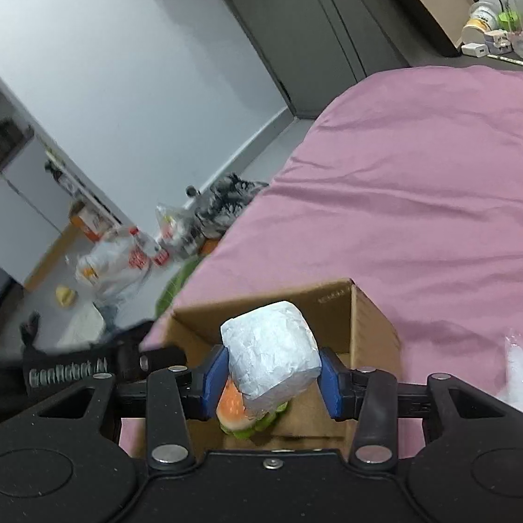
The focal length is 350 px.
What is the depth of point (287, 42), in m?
1.23
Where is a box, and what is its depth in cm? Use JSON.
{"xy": [370, 326], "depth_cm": 19.8}
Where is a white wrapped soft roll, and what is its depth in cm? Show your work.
Pixel: (270, 352)
Endpoints: (254, 310), (289, 399)
Size in pixels = sqrt((289 - 254)^2 + (399 - 310)^2) = 96 px
Physical size: about 3.9 cm
Depth = focal length * physical size / size in pixels = 350 * 3.9 / 96 = 14.2 cm
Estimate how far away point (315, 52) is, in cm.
119.4
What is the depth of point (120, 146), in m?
1.15
